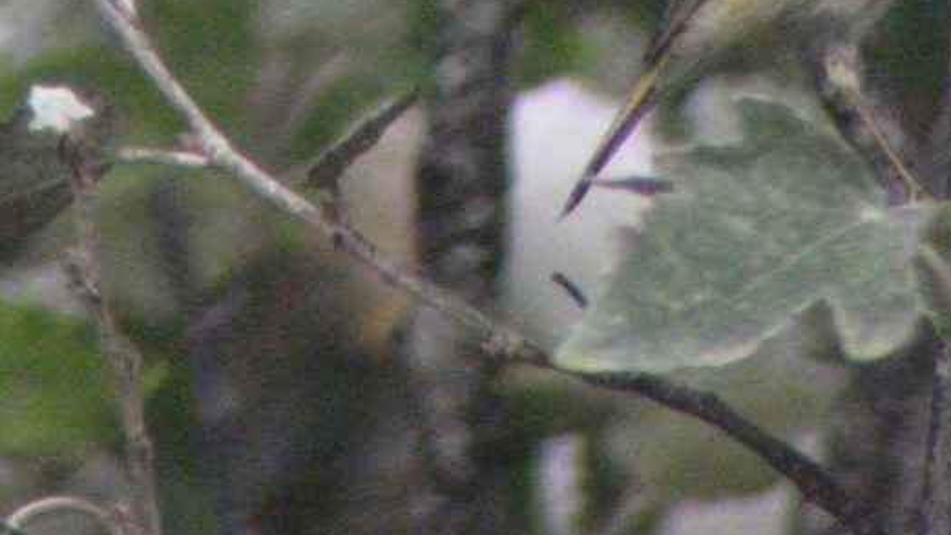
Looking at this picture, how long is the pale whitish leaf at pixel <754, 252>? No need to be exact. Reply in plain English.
I'd say 2 inches.
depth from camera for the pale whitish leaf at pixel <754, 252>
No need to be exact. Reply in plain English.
I'd say 16 inches.
